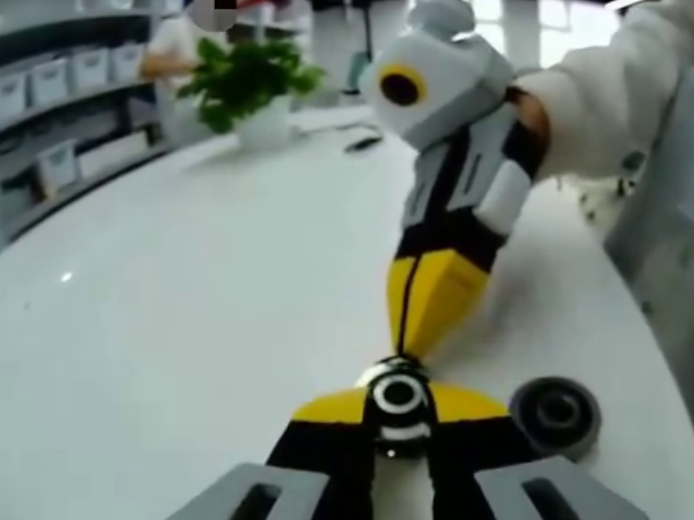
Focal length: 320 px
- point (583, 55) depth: 16 centimeters
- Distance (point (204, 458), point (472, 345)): 15 centimeters
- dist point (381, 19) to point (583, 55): 527 centimeters
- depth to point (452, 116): 16 centimeters
